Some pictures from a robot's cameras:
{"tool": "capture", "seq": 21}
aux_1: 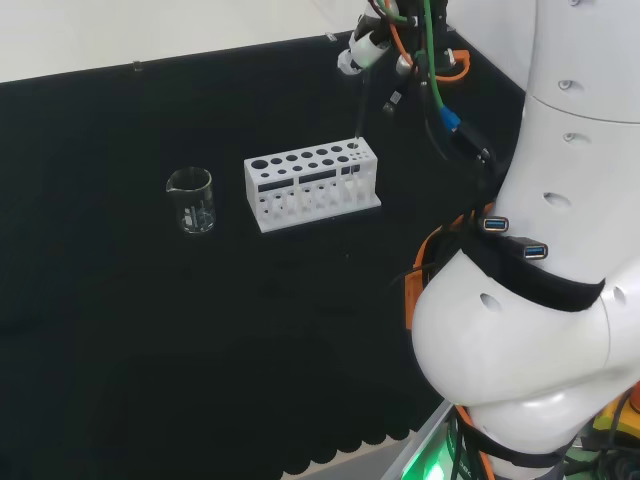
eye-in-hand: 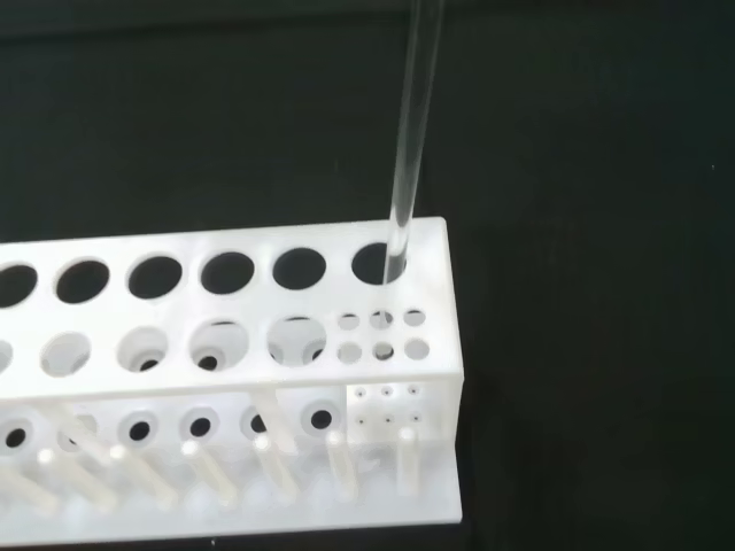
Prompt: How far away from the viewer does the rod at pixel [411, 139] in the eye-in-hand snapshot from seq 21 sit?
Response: ~21.5 centimetres

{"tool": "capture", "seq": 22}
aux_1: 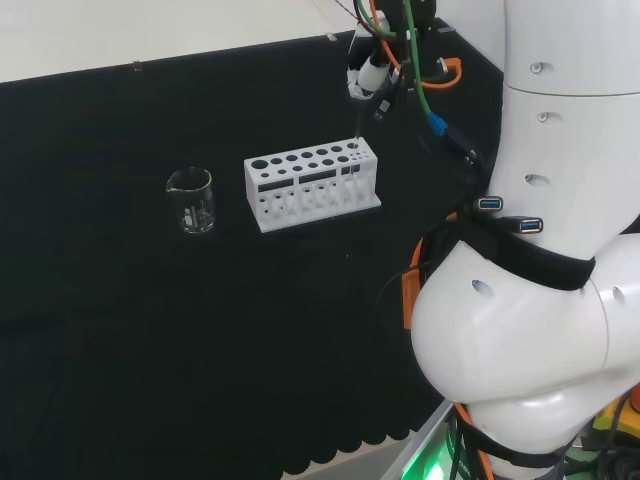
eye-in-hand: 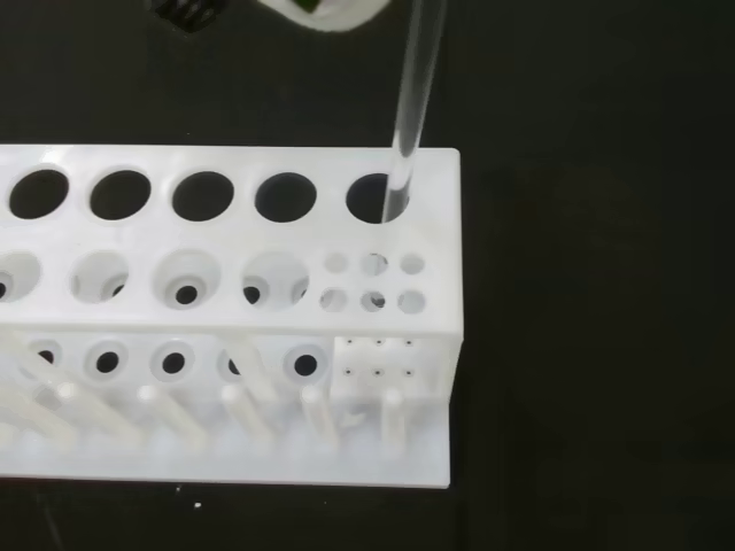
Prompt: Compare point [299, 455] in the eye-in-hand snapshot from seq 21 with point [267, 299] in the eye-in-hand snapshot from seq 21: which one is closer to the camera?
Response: point [267, 299] in the eye-in-hand snapshot from seq 21

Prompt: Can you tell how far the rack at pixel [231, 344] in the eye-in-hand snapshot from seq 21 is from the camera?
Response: ~35.0 centimetres

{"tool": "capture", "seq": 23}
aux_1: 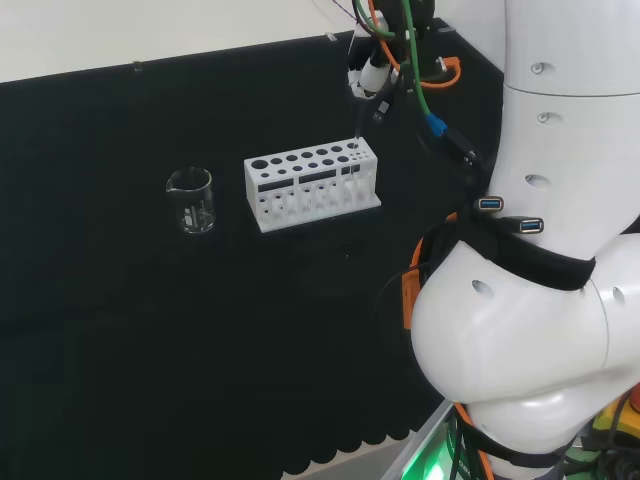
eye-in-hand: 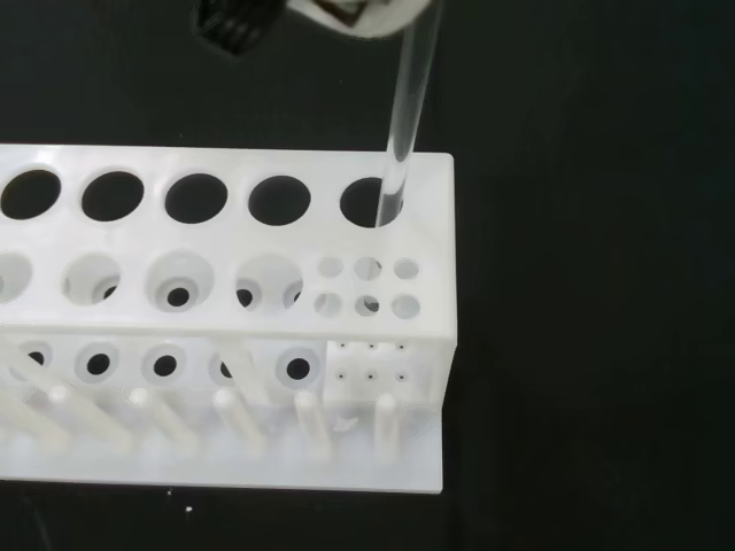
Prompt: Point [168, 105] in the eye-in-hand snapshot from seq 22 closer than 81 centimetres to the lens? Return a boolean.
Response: true

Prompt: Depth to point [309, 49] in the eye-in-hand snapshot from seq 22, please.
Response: ~38.3 centimetres

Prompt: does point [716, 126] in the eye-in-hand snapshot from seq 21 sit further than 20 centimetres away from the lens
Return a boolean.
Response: true

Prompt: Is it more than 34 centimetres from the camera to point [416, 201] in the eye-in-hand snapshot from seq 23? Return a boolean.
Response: false

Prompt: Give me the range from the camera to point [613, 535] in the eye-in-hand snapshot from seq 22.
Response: ~27.0 centimetres

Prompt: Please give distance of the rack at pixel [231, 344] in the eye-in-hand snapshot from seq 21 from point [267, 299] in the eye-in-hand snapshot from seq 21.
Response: ~9.1 centimetres

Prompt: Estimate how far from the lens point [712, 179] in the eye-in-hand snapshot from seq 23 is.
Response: ~34.3 centimetres

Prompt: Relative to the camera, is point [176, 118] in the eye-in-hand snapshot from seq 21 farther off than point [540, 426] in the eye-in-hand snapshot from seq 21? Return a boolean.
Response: true

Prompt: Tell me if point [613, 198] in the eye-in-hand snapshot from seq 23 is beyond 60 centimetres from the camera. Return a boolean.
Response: false

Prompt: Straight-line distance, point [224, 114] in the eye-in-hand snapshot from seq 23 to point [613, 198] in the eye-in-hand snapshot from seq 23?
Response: ~20.0 centimetres

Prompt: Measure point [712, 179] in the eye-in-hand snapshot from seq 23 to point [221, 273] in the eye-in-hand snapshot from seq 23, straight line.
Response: ~24.8 centimetres

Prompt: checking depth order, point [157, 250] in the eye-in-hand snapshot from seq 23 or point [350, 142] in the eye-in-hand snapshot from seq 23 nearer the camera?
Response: point [157, 250] in the eye-in-hand snapshot from seq 23

